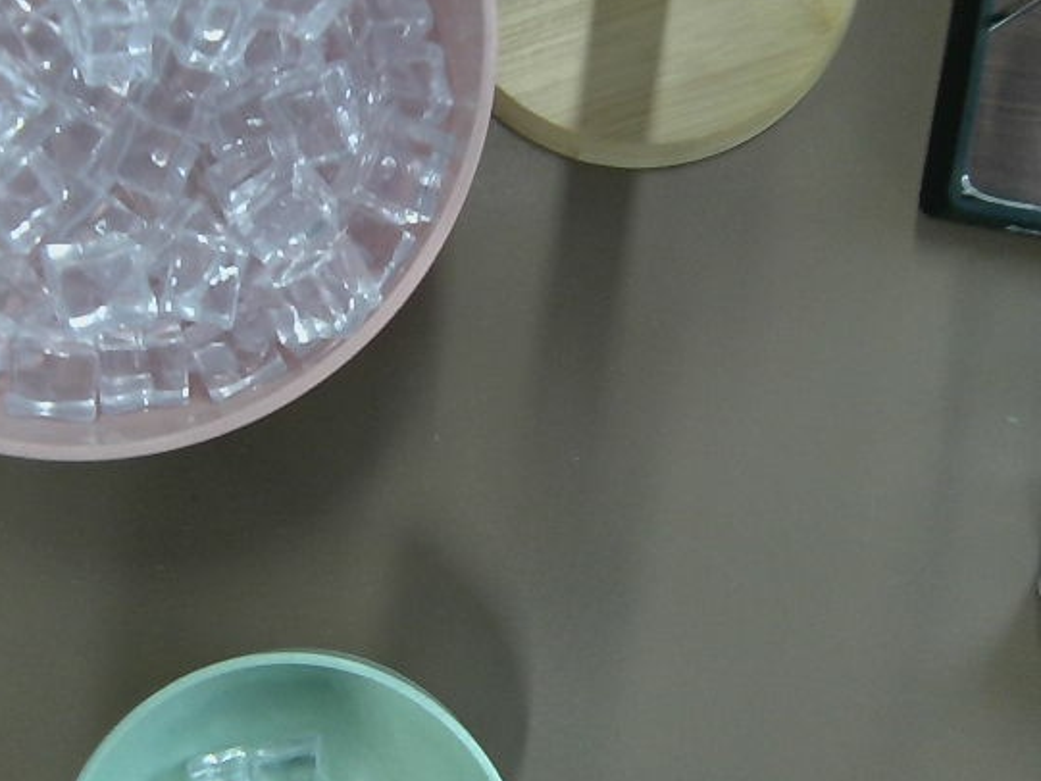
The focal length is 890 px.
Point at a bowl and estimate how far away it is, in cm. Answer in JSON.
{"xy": [397, 755], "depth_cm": 29.2}
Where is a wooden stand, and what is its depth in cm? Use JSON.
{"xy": [662, 39], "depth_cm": 30.2}
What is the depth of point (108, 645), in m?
0.306
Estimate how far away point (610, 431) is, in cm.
30.8
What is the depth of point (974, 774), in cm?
30.2
